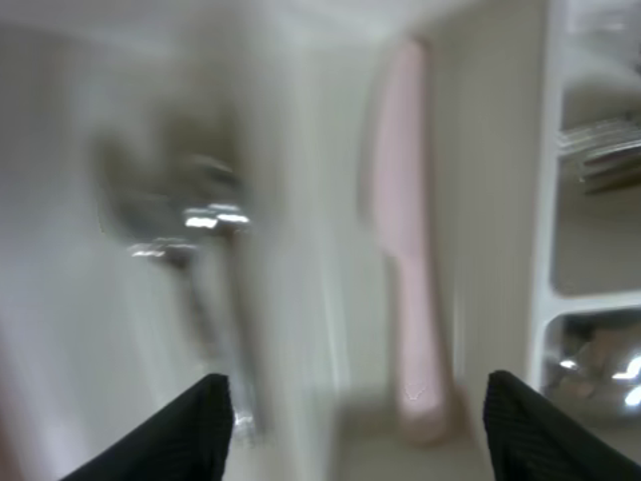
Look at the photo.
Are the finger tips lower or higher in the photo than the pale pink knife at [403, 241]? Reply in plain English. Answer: The finger tips are lower in the photo.
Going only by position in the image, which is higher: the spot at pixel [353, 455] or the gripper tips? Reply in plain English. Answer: The gripper tips are higher in the image.
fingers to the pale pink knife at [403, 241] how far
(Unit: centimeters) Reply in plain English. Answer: It's 9.0 cm.
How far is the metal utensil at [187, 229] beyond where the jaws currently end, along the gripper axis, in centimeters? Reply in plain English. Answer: 7.7 cm ahead.
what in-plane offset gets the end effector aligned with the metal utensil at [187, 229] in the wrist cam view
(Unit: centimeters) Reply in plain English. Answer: Shift it 6.5 cm to the left and 0.5 cm up.
